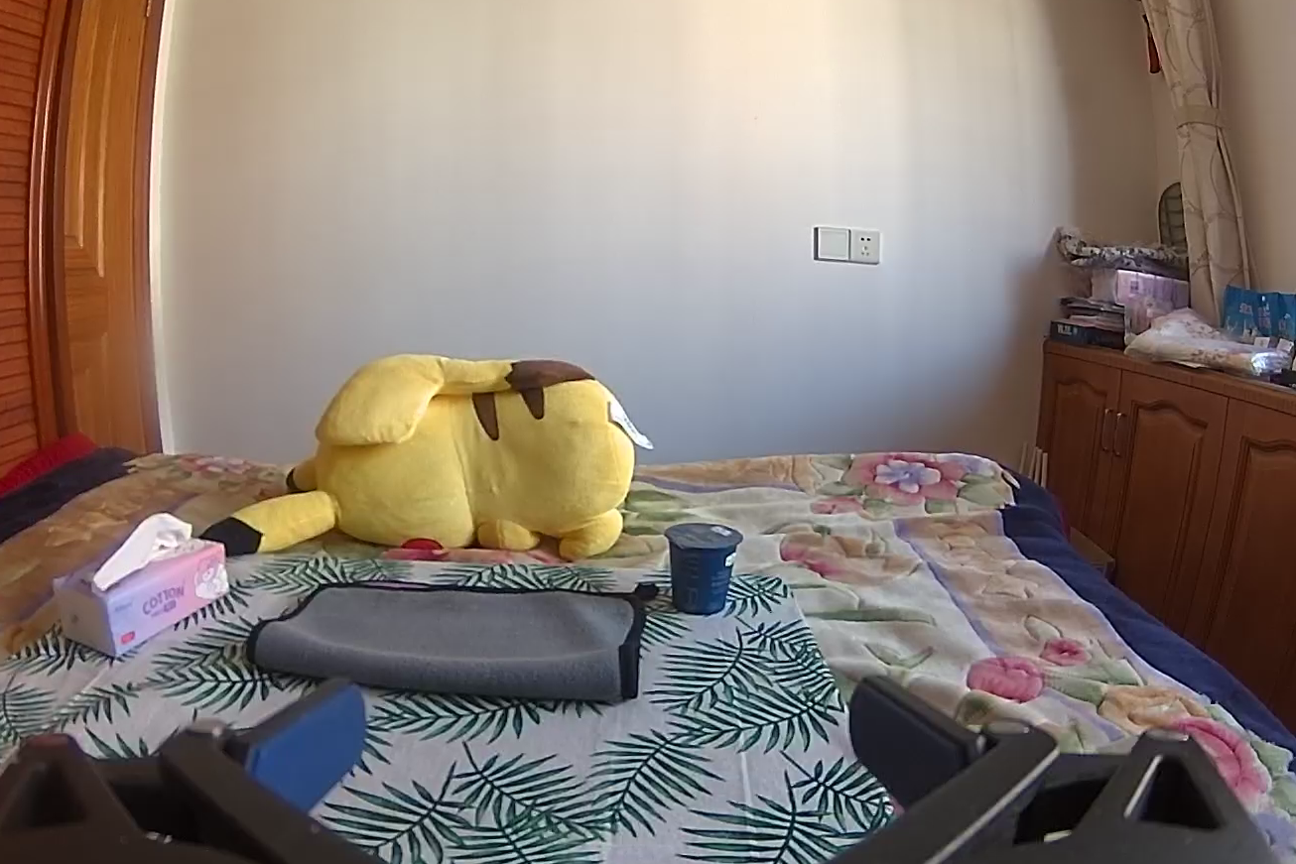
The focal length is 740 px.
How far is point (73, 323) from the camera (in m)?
1.425
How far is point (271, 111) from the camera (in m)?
1.609
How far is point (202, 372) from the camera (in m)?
1.836
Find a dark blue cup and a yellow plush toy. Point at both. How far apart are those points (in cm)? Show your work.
Dark blue cup: pixel (701, 567), depth ≈ 61.1 cm
Yellow plush toy: pixel (469, 455), depth ≈ 81.3 cm
Offset in the image plane ≈ 25.7 cm
Depth offset = 81.3 − 61.1 = 20.2 cm
Straight-line distance = √(offset in the image plane² + depth offset²) = √(25.7² + 20.2²) = 32.7 cm
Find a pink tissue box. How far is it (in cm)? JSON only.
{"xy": [140, 598], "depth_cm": 51.0}
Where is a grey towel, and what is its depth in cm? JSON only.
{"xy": [453, 642], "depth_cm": 53.7}
